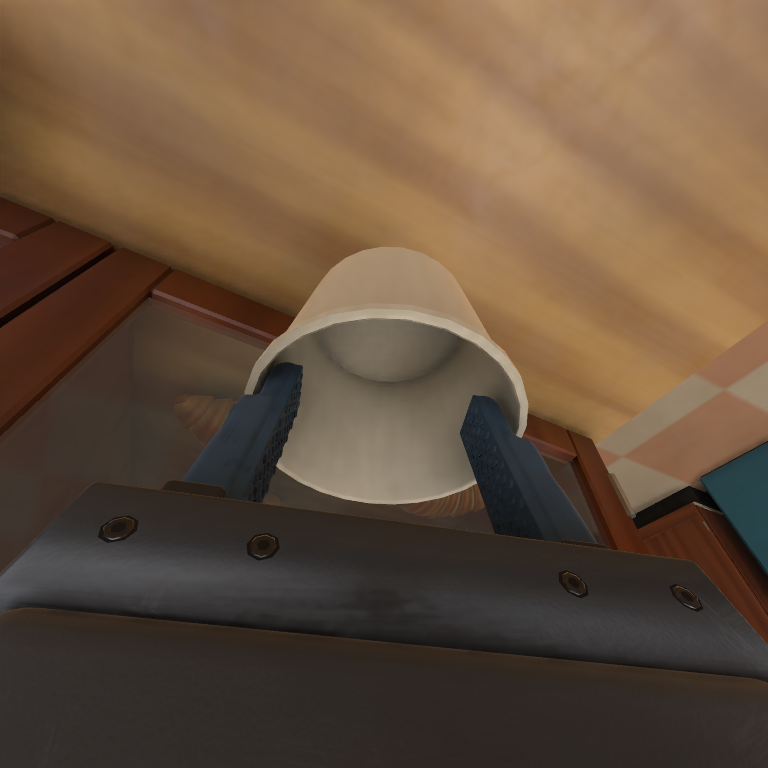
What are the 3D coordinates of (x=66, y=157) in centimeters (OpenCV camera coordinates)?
(-19.4, -13.9, 22.4)

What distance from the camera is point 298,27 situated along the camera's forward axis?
0.599 ft

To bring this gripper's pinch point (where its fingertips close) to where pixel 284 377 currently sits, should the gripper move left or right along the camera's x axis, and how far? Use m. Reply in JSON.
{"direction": "left", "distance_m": 0.036}

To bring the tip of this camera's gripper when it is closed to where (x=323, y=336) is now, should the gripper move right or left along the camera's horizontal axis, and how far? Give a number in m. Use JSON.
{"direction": "left", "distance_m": 0.033}

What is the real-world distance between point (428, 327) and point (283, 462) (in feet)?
0.325

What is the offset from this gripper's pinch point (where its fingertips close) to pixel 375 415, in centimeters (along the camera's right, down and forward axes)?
(-0.5, 1.0, 4.9)

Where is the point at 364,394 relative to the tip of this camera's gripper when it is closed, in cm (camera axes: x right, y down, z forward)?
(-1.2, -0.1, 5.7)

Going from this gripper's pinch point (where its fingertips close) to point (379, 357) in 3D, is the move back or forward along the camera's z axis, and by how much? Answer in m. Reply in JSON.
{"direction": "forward", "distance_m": 0.055}

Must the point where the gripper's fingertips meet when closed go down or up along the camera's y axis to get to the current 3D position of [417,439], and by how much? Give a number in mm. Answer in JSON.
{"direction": "down", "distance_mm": 22}

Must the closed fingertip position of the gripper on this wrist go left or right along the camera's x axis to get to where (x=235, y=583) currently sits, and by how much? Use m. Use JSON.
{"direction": "left", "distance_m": 0.021}

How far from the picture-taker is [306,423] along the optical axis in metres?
0.174

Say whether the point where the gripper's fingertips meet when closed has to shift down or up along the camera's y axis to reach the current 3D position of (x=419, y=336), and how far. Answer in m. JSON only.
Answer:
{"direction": "up", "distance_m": 0.033}

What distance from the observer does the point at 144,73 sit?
0.196m

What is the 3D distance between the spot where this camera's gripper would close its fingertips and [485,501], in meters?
0.055

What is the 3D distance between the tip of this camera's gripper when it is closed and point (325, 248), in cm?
15.1

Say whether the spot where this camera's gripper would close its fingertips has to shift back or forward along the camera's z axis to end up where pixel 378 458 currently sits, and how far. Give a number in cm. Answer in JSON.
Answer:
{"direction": "forward", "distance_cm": 3.2}

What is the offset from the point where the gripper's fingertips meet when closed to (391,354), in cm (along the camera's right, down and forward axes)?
(0.4, -2.4, 5.3)

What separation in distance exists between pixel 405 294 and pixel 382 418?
3.74 inches

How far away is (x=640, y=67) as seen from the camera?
0.188 m
